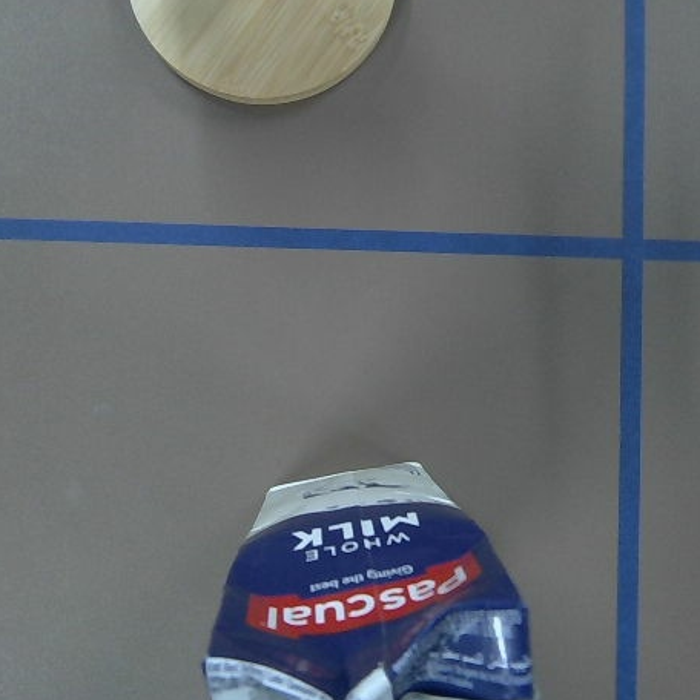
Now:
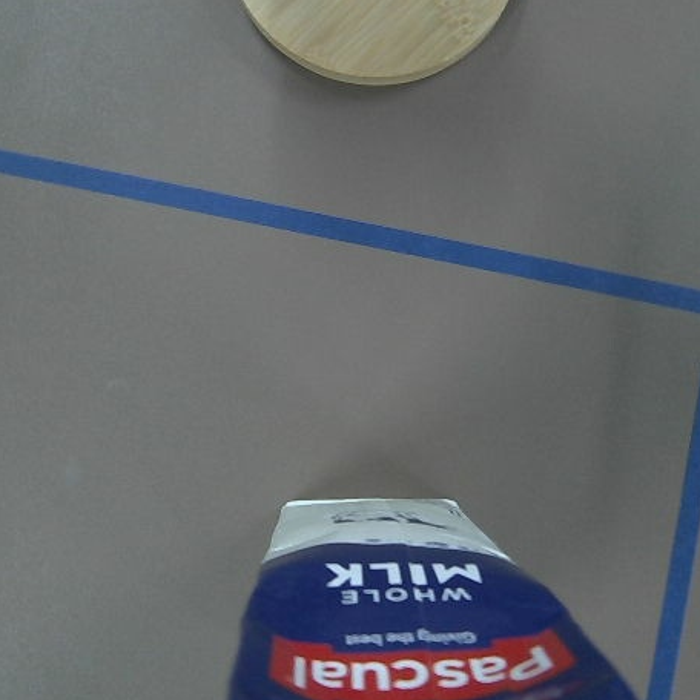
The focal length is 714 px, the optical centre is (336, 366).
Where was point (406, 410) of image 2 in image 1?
[363, 389]
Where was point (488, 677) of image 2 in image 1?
[421, 596]
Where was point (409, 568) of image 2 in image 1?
[360, 524]
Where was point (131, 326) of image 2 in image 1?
[105, 355]
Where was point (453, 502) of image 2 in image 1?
[416, 463]
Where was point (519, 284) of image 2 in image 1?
[445, 260]
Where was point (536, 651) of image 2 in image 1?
[457, 570]
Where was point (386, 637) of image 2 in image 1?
[341, 581]
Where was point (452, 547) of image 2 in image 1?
[399, 501]
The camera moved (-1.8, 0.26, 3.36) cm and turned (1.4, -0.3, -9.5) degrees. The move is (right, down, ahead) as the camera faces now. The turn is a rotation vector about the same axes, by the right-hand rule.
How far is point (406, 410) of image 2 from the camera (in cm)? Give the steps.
Match in image 1: (363, 389)
Lens distortion: small
Corrected for the turn = (363, 389) rotated by (-1.4, 0.3, 9.5) degrees = (361, 411)
Parallax in x = 361 - 406 = -45 px
Pixels from centre = 361 - 336 = 25 px
Depth = (focal length × move right - pixels from centre × move ahead) / parallax = (714 × (-1.8) - 25 × 3.36) / (-45) = (-1285.2 - 84) / (-45) = -1369.2 / (-45) = 30.4 cm
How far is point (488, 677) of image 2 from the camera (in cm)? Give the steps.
Match in image 1: (421, 596)
Lens distortion: small
Corrected for the turn = (421, 596) rotated by (-1.4, 0.3, 9.5) degrees = (385, 627)
Parallax in x = 385 - 488 = -103 px
Pixels from centre = 385 - 336 = 49 px
Depth = (focal length × move right - pixels from centre × move ahead) / parallax = (714 × (-1.8) - 49 × 3.36) / (-103) = (-1285.2 - 164.64) / (-103) = -1449.84 / (-103) = 14.1 cm
